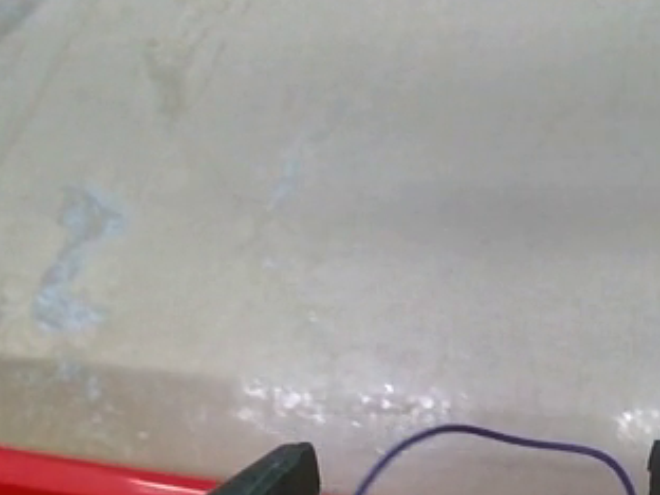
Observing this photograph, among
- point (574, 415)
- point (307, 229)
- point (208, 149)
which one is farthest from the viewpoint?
point (208, 149)

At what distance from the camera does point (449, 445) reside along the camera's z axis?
272 mm

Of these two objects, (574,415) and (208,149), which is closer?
(574,415)

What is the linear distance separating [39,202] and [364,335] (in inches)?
5.93

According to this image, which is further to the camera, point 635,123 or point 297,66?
point 297,66

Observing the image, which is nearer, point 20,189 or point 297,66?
point 297,66

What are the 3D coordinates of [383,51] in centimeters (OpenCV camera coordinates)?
(2.1, -7.2, 32.1)

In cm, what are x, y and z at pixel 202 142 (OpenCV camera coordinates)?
(-4.7, -3.9, 34.0)

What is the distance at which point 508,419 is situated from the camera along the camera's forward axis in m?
0.27

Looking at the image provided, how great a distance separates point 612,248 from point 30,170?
0.23 m

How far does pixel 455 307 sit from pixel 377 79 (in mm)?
92

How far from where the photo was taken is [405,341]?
288 millimetres

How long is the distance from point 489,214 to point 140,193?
5.46 inches

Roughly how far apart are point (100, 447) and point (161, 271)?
69mm

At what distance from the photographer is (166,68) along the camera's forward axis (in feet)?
1.17

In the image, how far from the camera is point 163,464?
0.31m

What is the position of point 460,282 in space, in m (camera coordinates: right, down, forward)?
(0.045, 0.012, 0.286)

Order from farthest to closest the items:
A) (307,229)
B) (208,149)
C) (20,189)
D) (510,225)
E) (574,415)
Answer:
(20,189) → (208,149) → (307,229) → (510,225) → (574,415)

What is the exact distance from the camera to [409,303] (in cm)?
29.1

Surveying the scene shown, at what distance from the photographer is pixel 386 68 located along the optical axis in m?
0.32

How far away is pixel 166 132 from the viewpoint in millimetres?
348

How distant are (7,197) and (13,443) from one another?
99 mm

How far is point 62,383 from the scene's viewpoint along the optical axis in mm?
336
